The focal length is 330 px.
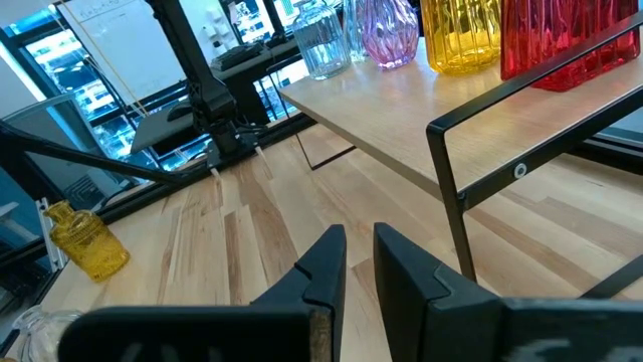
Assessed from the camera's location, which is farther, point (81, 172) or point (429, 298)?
point (81, 172)

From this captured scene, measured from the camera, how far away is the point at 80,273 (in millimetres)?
551

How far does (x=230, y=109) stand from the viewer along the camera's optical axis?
693 millimetres

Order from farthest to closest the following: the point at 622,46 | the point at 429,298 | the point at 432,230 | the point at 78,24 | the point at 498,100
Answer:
the point at 78,24, the point at 432,230, the point at 622,46, the point at 498,100, the point at 429,298

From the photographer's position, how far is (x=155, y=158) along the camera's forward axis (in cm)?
104.7

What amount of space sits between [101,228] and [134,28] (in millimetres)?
3005

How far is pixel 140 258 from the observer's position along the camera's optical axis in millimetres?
517

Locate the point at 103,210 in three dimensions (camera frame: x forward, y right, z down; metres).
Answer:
(0.722, -0.500, 0.065)

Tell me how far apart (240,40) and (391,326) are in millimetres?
3361

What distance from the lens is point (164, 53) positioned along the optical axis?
9.606 ft

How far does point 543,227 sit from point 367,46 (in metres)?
0.253

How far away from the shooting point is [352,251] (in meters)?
0.357

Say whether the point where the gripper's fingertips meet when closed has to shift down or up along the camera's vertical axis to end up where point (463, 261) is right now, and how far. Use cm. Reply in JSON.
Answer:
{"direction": "down", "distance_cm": 2.3}

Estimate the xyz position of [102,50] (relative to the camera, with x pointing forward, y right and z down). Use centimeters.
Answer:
(280.4, -195.7, -114.0)

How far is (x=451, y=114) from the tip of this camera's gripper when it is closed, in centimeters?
6.7

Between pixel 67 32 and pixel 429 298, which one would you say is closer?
pixel 429 298

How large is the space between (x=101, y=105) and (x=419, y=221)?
363.7 cm

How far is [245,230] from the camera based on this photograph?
47.4 centimetres

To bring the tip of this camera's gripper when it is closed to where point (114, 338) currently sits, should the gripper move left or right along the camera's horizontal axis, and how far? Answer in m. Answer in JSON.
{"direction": "left", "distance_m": 0.034}

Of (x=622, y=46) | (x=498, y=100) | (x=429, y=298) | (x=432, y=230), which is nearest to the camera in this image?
(x=429, y=298)

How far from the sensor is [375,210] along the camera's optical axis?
40.5 cm

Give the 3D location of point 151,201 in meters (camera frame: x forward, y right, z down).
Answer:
(0.715, -0.390, 0.044)

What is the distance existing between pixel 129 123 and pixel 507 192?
3.543 metres

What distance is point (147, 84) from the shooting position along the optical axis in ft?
9.831

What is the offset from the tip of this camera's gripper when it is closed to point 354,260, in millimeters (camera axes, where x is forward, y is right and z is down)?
(235, 18, 65)

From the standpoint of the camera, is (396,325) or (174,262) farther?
(174,262)

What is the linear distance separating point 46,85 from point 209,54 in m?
1.486
